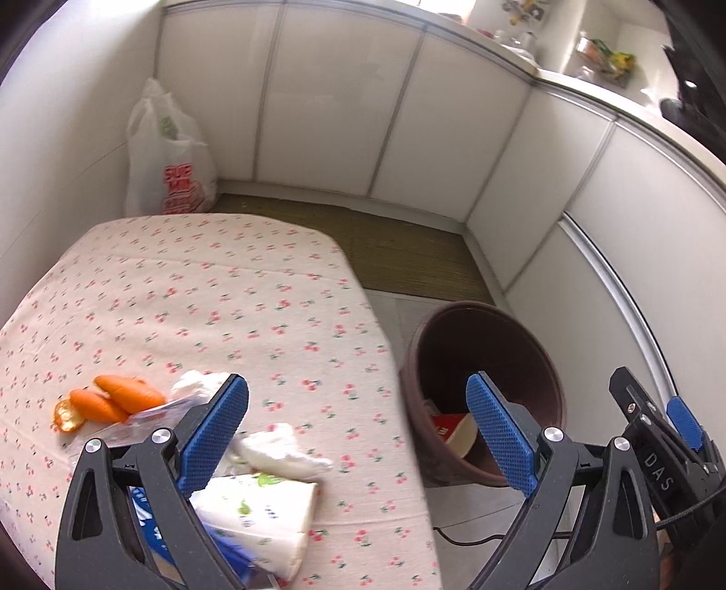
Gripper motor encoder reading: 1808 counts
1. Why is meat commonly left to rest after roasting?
Resting allows the juices to redistribute, so that the meat remains moist when it is carved.
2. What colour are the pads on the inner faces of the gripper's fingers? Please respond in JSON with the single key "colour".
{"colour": "blue"}
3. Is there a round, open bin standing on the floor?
Yes, there is.
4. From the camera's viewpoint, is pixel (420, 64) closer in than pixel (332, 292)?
no
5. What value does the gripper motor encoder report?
1808 counts
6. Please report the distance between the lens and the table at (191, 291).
The camera is separated from the table at (191, 291) by 12.1 inches.
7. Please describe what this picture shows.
A black gripper with two padded fingers is held over a table with a patterned cloth, on which lie orange items, crumpled white tissue and packaging, with an open brown bin on the floor beside it and white panels behind.
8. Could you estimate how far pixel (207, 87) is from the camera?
The camera is separated from pixel (207, 87) by 22.0 inches.
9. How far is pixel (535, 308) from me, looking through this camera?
Seen from the camera, pixel (535, 308) lies at a depth of 24.6 inches.
